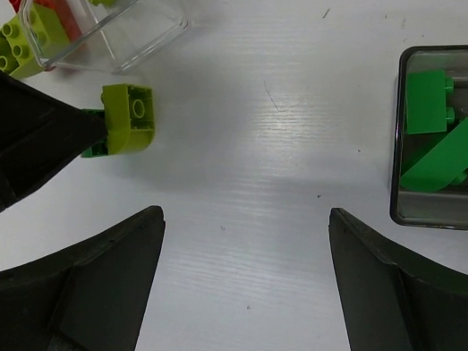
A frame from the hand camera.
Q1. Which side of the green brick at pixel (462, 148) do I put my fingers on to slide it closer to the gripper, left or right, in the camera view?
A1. Right

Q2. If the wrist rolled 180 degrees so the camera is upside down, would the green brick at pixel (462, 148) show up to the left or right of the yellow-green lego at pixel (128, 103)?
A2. Left

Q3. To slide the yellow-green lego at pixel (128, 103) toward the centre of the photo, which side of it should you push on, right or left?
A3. Left

